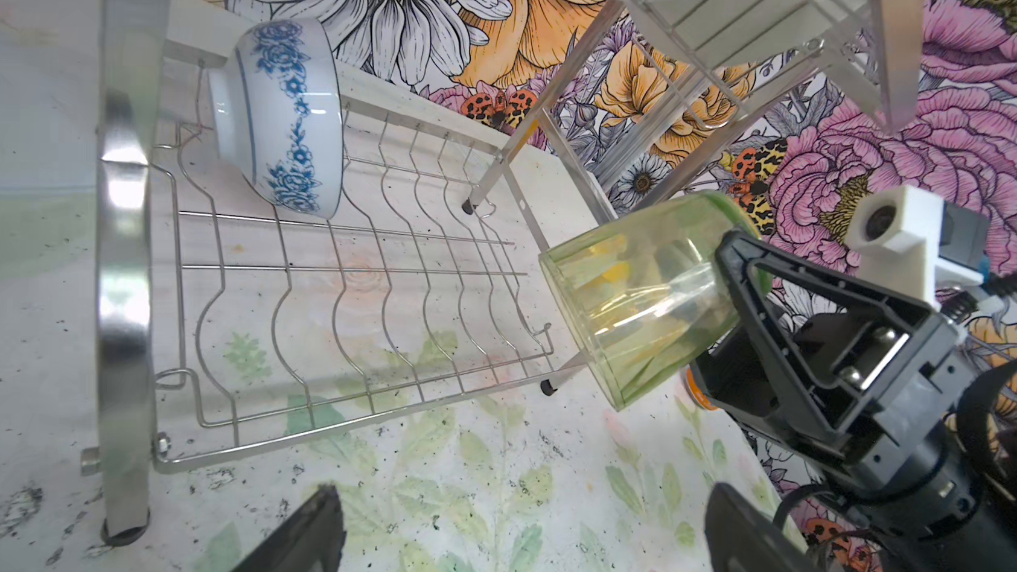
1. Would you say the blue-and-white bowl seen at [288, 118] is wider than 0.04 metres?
Yep
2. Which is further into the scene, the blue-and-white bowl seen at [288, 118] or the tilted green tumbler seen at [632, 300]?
The blue-and-white bowl
